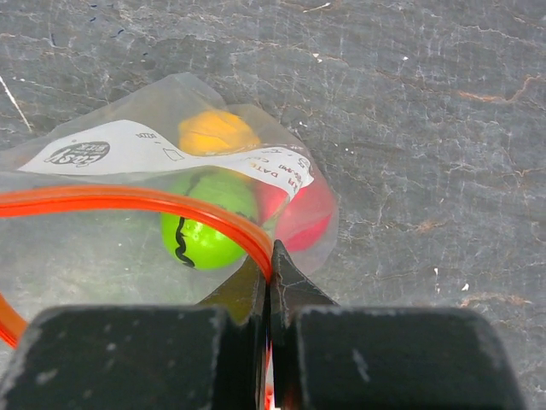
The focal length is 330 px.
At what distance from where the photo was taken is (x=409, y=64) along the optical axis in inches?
15.41

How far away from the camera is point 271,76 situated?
0.36 metres

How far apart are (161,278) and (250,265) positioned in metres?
0.26

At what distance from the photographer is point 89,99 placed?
330 mm

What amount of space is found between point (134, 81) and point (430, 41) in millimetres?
343

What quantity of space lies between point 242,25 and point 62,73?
18.9 centimetres

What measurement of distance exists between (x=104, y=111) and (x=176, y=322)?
35.3 centimetres

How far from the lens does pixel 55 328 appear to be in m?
0.03

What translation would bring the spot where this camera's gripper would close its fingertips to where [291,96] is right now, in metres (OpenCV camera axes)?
(0.022, -0.137, 0.217)

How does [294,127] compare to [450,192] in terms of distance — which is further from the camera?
[450,192]

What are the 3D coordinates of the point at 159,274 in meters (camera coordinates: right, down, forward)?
(-0.118, 0.071, 0.345)

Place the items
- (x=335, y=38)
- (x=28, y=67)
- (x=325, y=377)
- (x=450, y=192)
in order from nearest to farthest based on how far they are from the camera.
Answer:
(x=325, y=377), (x=28, y=67), (x=335, y=38), (x=450, y=192)

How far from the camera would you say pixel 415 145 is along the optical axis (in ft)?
1.30

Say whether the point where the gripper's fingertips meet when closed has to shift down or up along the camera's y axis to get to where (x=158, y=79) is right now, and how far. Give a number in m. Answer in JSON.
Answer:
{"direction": "up", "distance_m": 0.148}

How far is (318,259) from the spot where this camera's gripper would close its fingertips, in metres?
0.24

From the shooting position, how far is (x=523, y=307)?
1.401 feet

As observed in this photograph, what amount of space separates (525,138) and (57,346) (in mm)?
530

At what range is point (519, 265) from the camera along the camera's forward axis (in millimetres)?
425

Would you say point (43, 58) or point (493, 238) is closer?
point (43, 58)

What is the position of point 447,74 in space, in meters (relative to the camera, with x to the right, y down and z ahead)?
(0.212, -0.159, 0.401)

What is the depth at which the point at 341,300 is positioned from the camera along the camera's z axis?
0.38 m

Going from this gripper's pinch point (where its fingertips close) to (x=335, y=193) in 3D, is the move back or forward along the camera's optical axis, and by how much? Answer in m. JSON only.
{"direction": "forward", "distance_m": 0.229}

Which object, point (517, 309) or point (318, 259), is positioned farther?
point (517, 309)

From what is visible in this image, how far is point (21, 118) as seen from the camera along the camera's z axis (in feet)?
1.05

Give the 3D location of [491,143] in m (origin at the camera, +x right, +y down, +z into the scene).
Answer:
(0.275, -0.078, 0.414)

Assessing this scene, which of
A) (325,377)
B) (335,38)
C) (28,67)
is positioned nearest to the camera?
(325,377)

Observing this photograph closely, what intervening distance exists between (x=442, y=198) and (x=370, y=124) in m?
0.13
